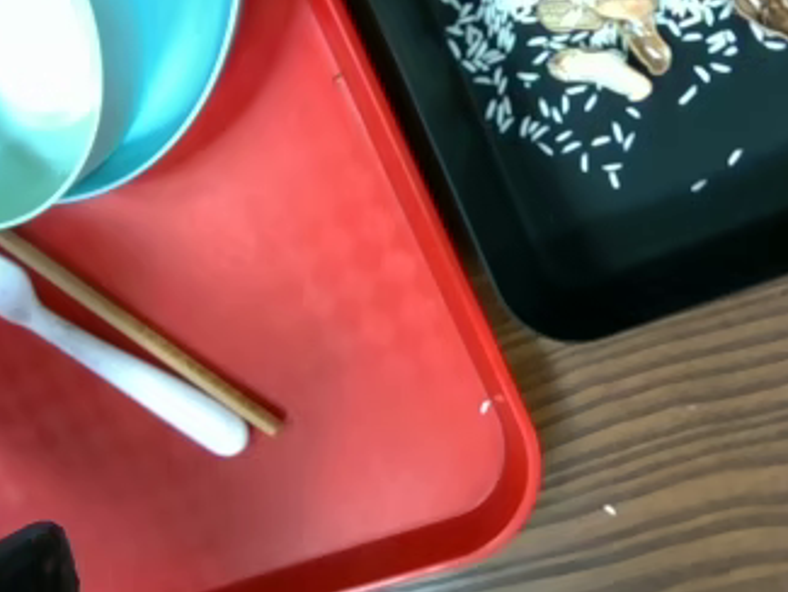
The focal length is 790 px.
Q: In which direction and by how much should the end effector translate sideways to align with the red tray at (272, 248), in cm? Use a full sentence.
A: Measured left/right from the fingertips, the red tray at (272, 248) sits 7.0cm to the left.
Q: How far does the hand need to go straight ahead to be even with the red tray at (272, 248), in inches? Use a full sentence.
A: To be level with the red tray at (272, 248), the gripper must still advance 8.3in.
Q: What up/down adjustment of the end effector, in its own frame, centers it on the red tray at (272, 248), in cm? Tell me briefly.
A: Move the gripper 4.7cm down.
